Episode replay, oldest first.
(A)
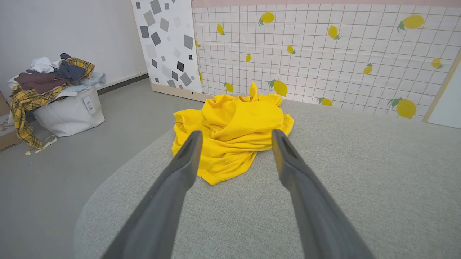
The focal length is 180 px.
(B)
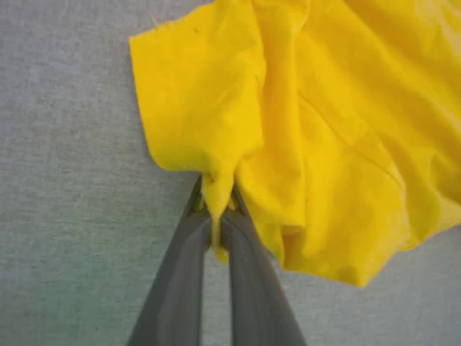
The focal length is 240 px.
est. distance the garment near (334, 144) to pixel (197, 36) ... 0.093 m
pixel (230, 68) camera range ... 0.105 m
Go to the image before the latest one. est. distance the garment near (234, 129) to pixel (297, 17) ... 0.790 m
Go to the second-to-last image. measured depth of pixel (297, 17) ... 0.815 m
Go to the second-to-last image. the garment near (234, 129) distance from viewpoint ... 0.294 m
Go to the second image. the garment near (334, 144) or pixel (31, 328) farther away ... the garment near (334, 144)
